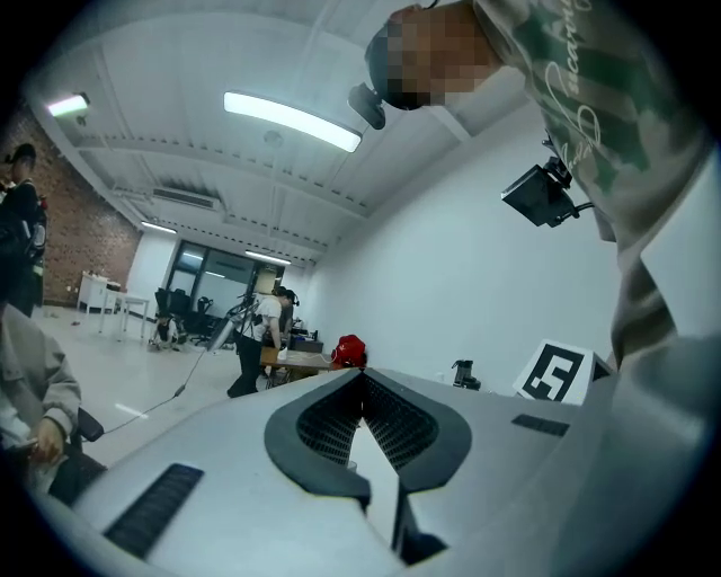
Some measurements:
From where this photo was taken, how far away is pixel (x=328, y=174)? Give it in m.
2.010 m
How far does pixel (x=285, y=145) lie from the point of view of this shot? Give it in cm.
158.2 cm
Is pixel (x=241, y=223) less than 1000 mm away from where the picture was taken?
no
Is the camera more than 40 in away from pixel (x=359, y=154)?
yes
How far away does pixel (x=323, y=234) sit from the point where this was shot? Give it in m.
3.637 m
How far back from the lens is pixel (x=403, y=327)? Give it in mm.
1376 mm
